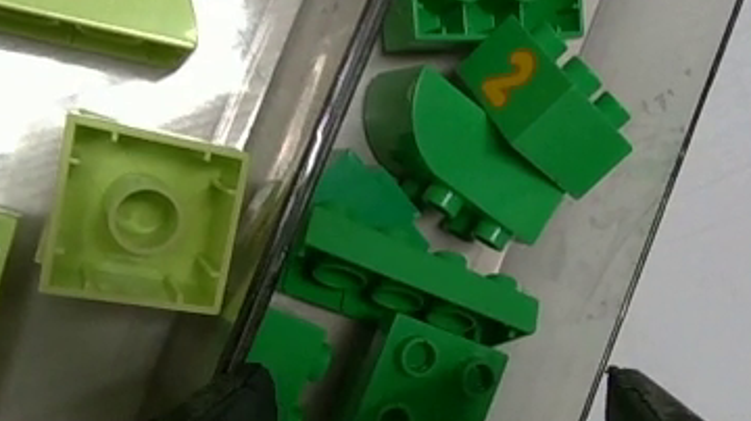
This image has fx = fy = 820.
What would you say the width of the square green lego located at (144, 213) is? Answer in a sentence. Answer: A grasp on the square green lego located at (144, 213) requires a jaw opening of about 1.2 in.
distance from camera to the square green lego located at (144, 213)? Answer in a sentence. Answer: The camera sees the square green lego located at (144, 213) at a depth of 6.0 in.
